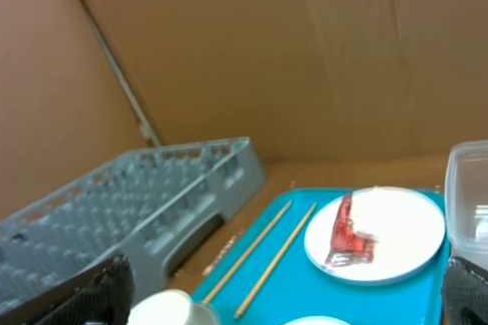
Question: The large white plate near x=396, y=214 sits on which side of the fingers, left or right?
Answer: Right

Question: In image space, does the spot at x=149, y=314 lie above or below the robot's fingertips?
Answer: Below

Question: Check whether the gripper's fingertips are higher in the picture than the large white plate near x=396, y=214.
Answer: No

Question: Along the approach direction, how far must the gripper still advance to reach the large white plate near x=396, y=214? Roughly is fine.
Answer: 32 cm

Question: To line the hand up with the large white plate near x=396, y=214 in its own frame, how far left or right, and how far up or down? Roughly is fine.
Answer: 16 cm to the right, then 20 cm down

